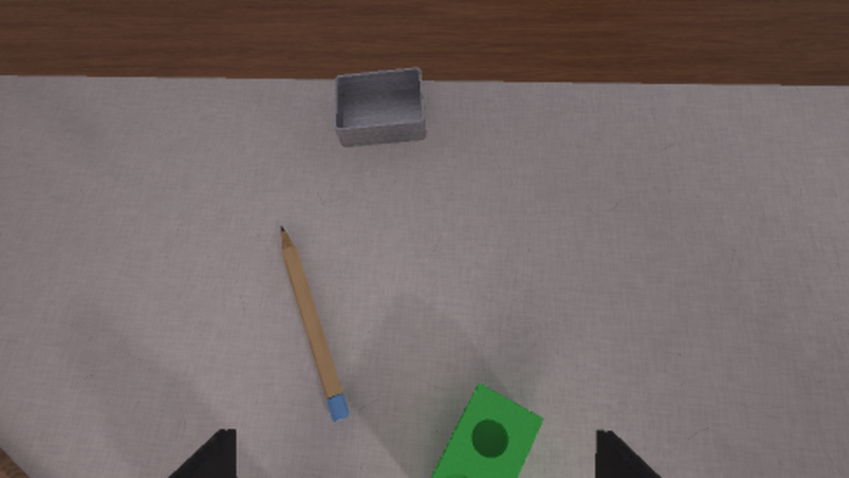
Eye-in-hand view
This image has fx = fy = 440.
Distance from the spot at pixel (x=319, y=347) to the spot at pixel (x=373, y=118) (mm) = 177
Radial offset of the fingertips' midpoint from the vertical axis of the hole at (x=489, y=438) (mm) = 29
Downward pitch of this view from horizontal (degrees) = 66
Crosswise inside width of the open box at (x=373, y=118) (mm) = 46
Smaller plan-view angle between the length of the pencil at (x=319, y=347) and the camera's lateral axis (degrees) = 68
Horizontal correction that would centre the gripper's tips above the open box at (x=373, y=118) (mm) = 233
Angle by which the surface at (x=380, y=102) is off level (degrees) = 0
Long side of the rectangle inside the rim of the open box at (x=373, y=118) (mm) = 61
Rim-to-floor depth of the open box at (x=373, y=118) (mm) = 19
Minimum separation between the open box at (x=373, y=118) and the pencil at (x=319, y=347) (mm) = 77
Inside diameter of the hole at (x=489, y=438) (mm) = 17
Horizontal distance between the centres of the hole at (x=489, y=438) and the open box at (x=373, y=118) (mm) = 237
